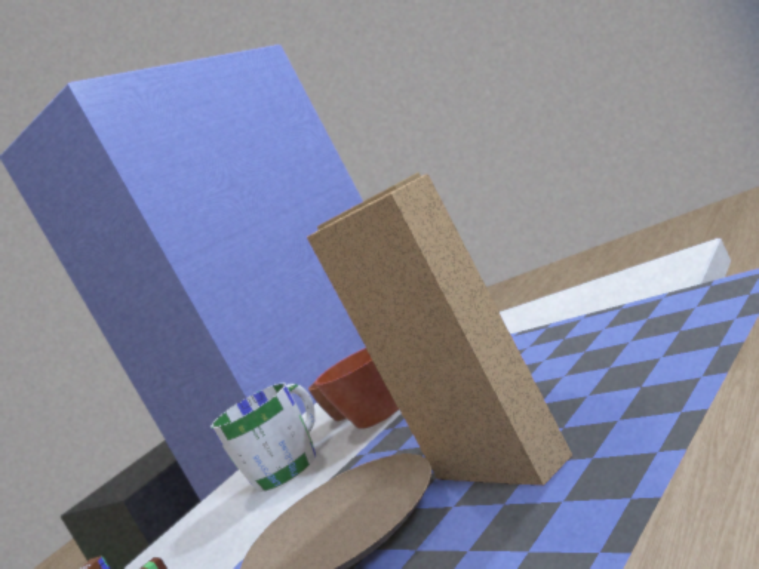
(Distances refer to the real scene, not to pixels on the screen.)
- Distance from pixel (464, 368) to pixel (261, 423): 305 millimeters
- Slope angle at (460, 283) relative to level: 90 degrees
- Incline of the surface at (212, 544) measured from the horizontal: 0 degrees
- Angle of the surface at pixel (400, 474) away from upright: 62 degrees
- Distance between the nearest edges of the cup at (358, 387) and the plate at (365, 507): 133 millimeters
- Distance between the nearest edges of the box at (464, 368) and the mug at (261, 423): 210 millimeters
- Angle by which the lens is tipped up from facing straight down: 84 degrees
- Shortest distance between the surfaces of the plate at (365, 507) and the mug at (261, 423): 117 millimeters
